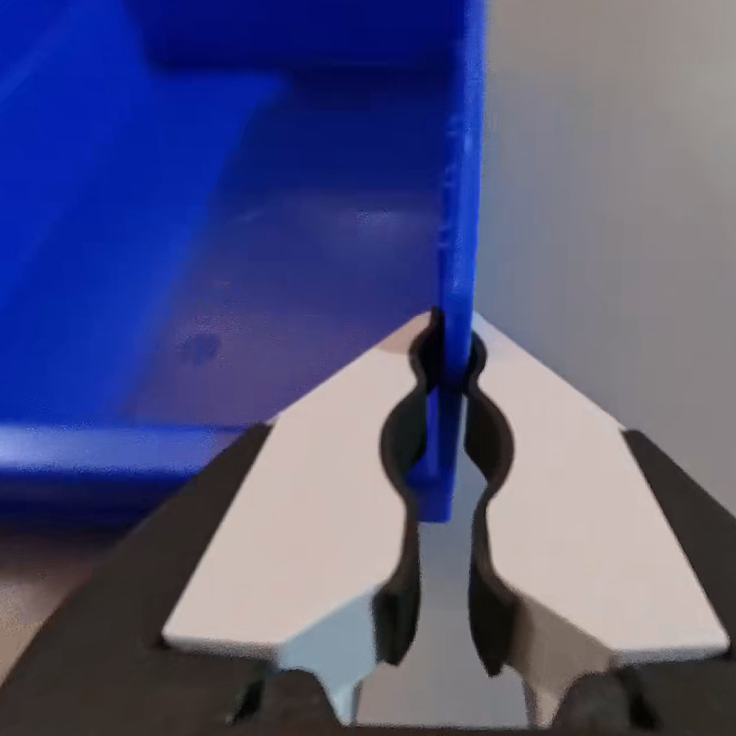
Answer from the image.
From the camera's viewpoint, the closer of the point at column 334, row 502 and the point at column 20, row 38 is the point at column 334, row 502.
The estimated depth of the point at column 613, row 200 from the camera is 0.258 m.
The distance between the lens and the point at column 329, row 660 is 0.070 m.
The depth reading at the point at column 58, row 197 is 0.296 m.
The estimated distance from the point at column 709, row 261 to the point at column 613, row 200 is 0.052 m.
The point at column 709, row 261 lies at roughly 0.230 m from the camera.
